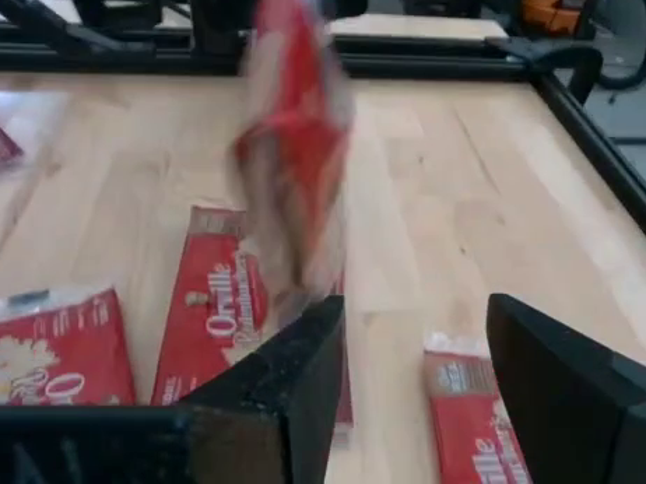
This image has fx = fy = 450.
1. Which is closer to the hand's fingertips, the red packet at pixel column 218, row 302 or the red popcorn bag at pixel column 25, row 350?
The red packet
